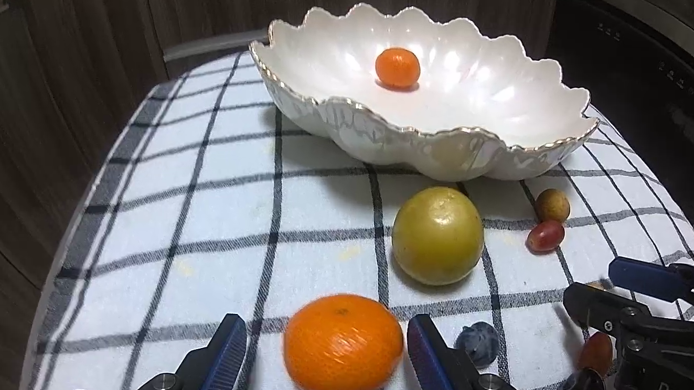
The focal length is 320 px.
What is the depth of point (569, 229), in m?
0.182
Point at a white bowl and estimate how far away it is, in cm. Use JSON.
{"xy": [486, 111], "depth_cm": 26.9}
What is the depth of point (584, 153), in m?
0.237
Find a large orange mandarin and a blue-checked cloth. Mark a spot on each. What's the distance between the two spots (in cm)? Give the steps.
Large orange mandarin: at (343, 343), depth ~ 10.3 cm
Blue-checked cloth: at (217, 208), depth ~ 19.7 cm
Offset across the image ~ 9.2 cm
Depth offset = 19.7 - 10.3 = 9.4 cm
Total distance = sqrt(offset across the image**2 + depth offset**2) = sqrt(9.2**2 + 9.4**2) = 13.2 cm
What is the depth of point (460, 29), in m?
0.293
